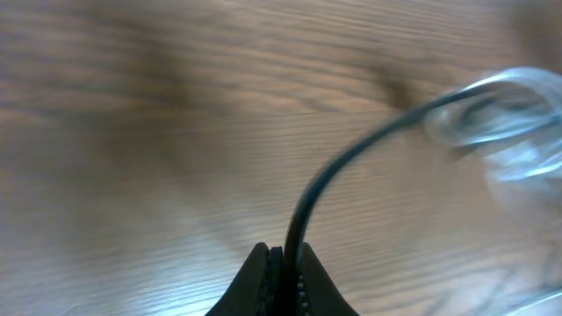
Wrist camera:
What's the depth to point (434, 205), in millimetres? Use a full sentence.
Point (434, 205) has a depth from the camera of 277 millimetres.
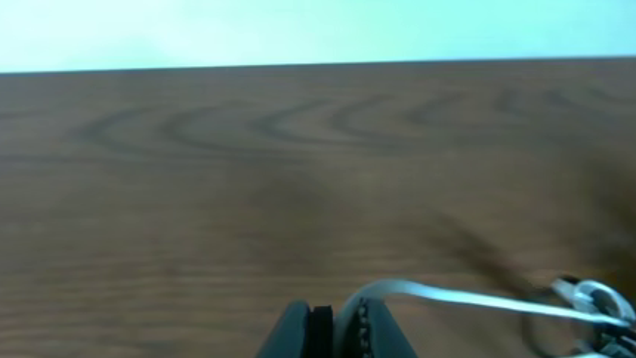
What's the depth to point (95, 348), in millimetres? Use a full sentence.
Point (95, 348) has a depth from the camera of 433 millimetres.
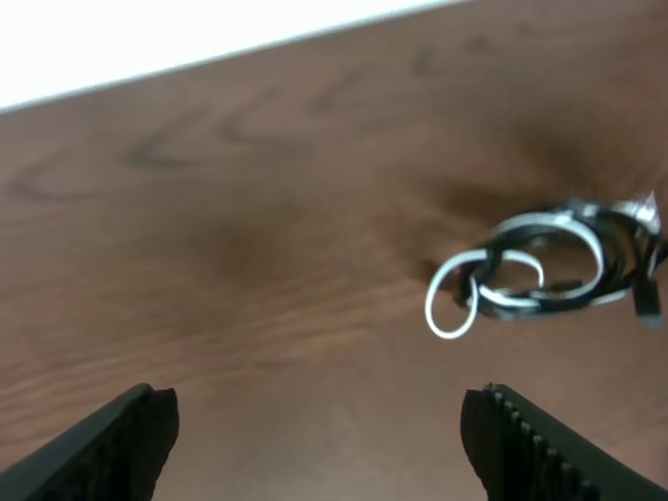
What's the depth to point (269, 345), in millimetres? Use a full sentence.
Point (269, 345) has a depth from the camera of 381 millimetres.
